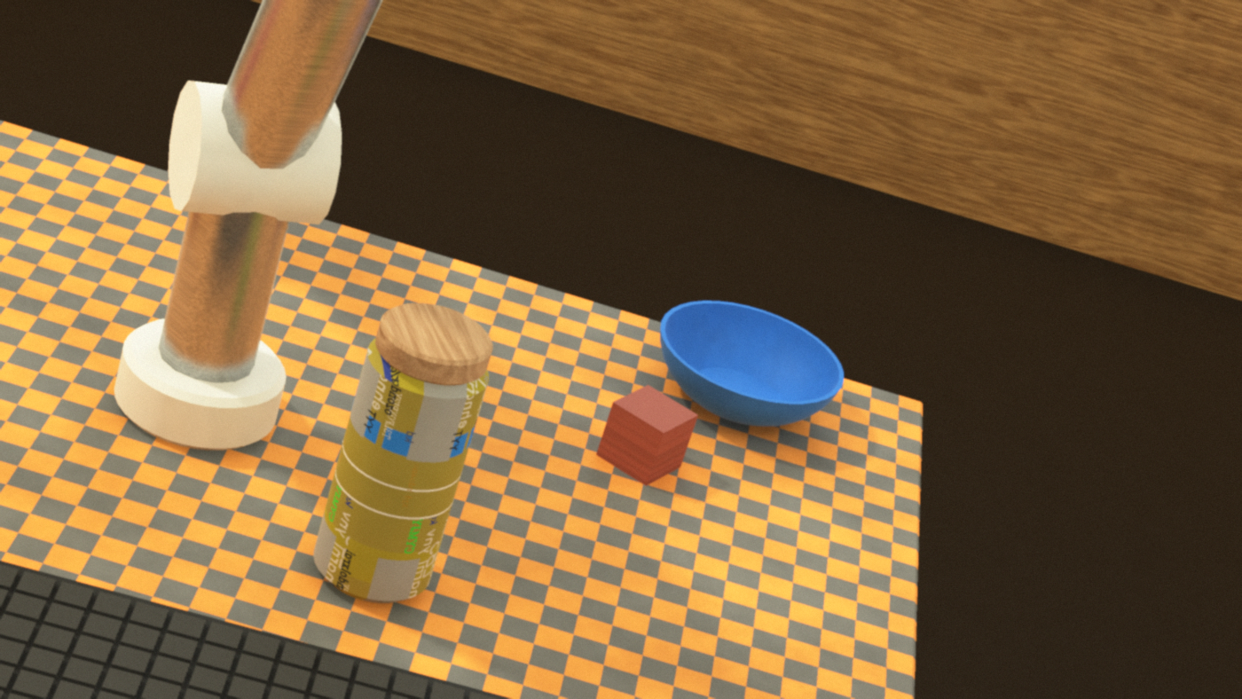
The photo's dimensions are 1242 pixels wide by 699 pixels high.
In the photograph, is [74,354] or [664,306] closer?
[74,354]

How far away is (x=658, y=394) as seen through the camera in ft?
5.222

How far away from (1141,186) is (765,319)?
270.2 cm

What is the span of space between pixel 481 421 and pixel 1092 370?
2542mm

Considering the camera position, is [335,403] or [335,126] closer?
[335,126]

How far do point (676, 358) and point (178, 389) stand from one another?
334 millimetres

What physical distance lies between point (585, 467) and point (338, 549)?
23.2cm

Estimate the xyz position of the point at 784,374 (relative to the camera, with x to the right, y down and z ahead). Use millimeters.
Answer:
(106, 16, 1716)

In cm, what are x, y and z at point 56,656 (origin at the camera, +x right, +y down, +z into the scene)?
(-26.8, 14.6, 125.3)

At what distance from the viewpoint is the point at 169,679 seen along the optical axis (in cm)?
126.3

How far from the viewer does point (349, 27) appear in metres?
1.312

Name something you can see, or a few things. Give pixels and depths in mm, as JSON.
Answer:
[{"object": "jar", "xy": [403, 452], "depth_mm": 1340}, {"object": "bowl", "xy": [748, 363], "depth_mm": 1723}]

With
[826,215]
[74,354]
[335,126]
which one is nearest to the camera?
[335,126]

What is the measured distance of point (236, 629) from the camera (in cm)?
131.1

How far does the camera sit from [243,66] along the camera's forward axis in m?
1.360

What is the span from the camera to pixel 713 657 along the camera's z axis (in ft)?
4.708

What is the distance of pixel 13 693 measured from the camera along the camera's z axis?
1.225m

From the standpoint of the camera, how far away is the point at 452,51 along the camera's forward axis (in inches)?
170.38
